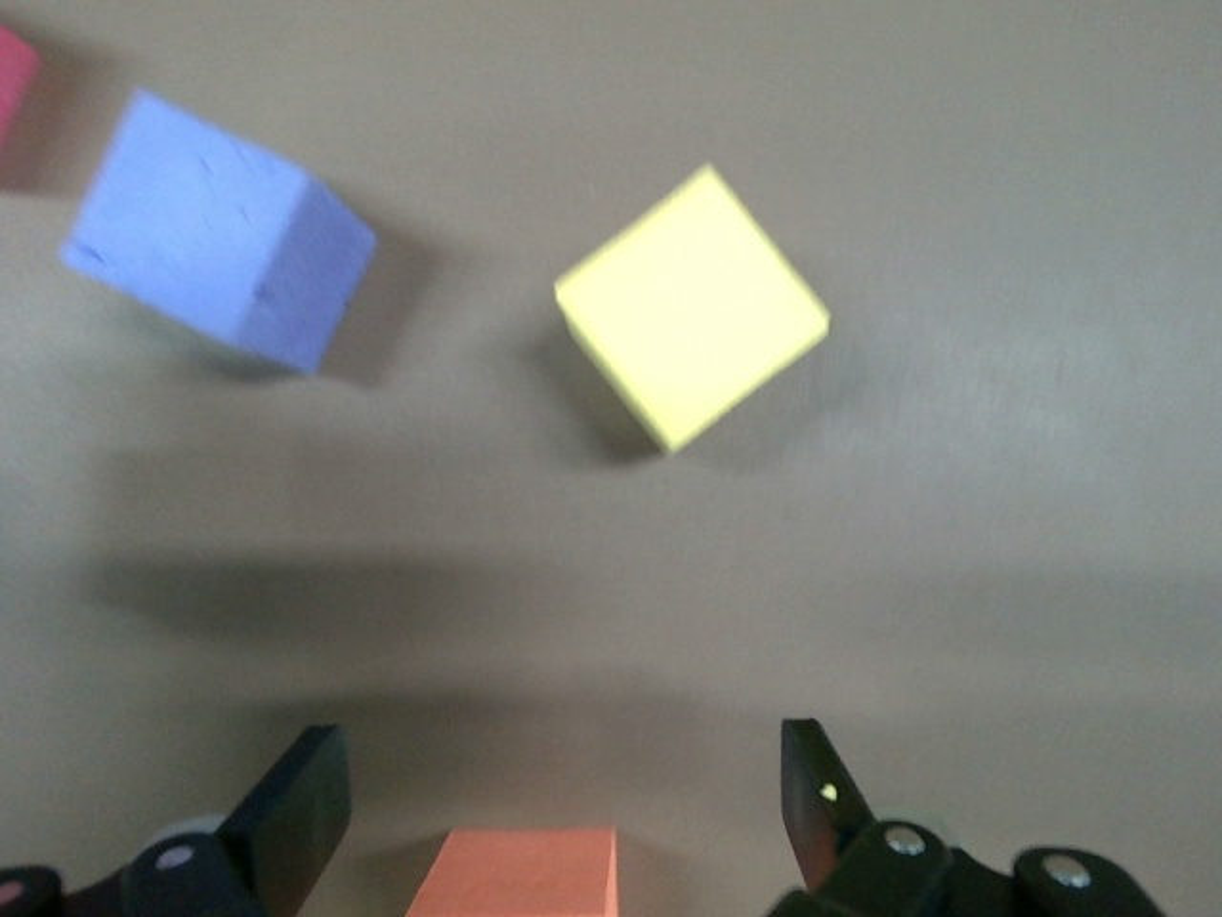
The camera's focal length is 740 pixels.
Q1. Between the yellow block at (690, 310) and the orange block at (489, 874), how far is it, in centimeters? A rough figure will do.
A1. about 19 centimeters

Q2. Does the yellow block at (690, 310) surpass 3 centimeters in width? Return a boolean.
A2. true

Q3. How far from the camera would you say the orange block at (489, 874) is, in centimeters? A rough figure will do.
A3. about 24 centimeters

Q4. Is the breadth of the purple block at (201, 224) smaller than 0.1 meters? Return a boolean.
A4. true

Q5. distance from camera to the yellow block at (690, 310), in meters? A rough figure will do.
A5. about 0.22 meters

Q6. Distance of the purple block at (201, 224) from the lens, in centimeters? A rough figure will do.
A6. about 22 centimeters

